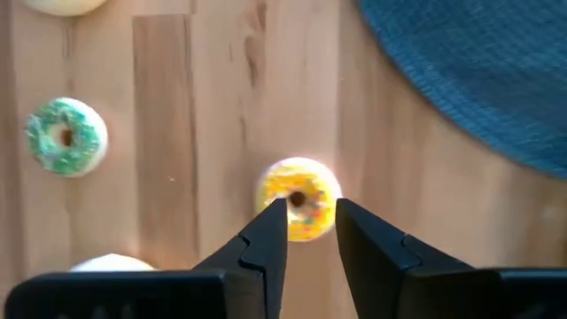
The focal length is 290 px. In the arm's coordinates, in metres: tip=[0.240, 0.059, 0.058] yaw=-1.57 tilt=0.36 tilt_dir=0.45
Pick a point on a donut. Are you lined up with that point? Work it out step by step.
Donut: at (299, 191)
Where the gripper would land: (324, 188)
Gap right in the image ≈ -0.015 m
Gap up in the image ≈ -0.003 m
Image right, in the arm's axes = (cos(yaw), sin(yaw)) = (cos(-1.57), sin(-1.57)) = (0.001, -1.000)
Image up, in the arm's axes = (-sin(yaw), cos(yaw)) = (1.000, 0.001)
Move = gap right × image right + gap up × image up = -0.015 × (0.001, -1.000) + (-0.003) × (1.000, 0.001) = (-0.003, 0.015) m
New position = tip + move = (0.240, 0.059) + (-0.003, 0.015) = (0.237, 0.074) m
Distance to move = √((-0.003)² + 0.015²) = 0.015 m
Lined up (within 0.02 m)? 0.015 < 0.02, so yes
